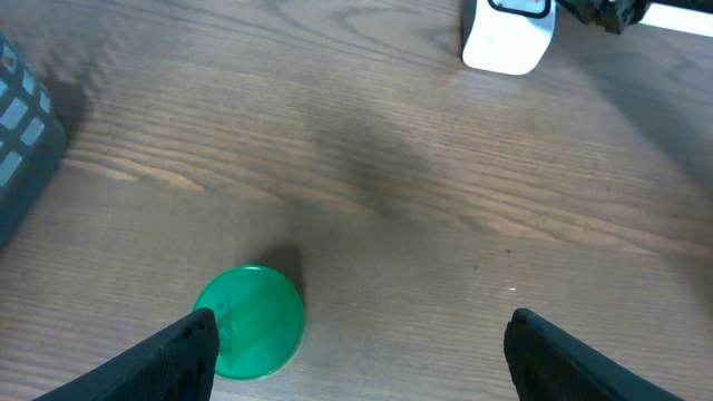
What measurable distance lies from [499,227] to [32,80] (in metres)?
0.403

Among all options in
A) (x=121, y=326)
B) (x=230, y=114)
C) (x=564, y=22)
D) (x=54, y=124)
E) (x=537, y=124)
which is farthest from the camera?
(x=564, y=22)

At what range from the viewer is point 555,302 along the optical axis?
326 mm

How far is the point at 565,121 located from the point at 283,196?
33.0 centimetres

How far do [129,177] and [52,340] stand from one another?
13.7 centimetres

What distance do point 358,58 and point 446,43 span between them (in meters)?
0.115

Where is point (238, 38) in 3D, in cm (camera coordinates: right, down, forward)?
(-13.3, -18.0, 39.9)

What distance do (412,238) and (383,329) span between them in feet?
0.275

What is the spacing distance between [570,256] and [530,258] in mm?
43

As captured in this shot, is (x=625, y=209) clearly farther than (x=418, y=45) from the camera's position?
No

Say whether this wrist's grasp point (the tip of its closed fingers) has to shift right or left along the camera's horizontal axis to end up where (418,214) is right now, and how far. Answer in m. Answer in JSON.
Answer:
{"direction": "right", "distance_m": 0.057}

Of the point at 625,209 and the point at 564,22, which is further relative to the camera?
the point at 564,22

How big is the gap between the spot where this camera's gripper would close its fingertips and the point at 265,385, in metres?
0.215

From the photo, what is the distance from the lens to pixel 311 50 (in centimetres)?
40.5

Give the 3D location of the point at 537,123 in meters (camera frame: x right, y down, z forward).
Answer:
(0.202, -0.088, 0.408)

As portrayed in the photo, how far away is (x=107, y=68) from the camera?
0.361 meters

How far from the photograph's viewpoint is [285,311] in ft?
0.699

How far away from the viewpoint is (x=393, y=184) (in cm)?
35.2

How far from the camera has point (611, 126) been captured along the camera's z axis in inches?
16.63

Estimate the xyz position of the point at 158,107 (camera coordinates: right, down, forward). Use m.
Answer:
(-0.196, -0.091, 0.351)

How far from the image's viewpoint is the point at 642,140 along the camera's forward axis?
41.9cm

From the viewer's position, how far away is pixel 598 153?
0.403 m

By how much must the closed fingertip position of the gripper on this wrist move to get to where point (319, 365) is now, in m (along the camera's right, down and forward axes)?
(-0.030, 0.094, 0.185)

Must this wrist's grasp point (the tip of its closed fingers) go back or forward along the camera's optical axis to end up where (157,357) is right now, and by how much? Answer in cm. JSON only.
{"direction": "back", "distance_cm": 2.4}

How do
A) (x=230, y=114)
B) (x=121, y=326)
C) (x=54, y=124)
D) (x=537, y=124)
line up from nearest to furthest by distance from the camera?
(x=121, y=326) → (x=54, y=124) → (x=230, y=114) → (x=537, y=124)

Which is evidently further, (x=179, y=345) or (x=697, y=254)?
(x=697, y=254)

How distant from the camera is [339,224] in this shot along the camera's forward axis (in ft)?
1.076
